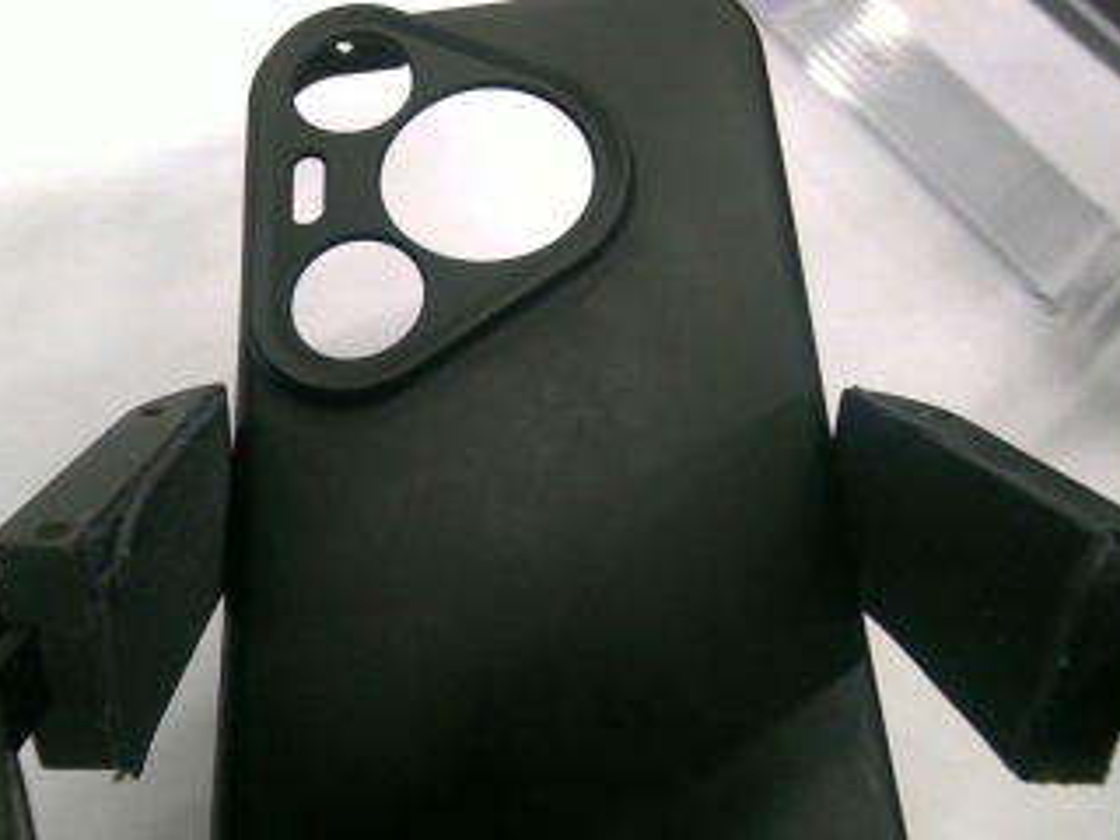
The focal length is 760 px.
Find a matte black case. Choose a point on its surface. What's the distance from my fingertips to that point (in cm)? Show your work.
Where the fingertips would meet: pixel (519, 433), depth: about 11.2 cm
Matte black case: pixel (547, 624), depth: about 8.5 cm
Ahead = object depth - fingertip depth = 8.5 - 11.2 = -2.7 cm
Right of the fingertips: about 0.1 cm
Down from the fingertips: about 2.1 cm
Distance = sqrt(ahead^2 + right^2 + down^2) = sqrt((-2.7)^2 + 0.1^2 + 2.1^2) = 3.4 cm
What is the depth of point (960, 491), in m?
0.074
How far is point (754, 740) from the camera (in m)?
0.081
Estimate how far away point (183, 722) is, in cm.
13.7
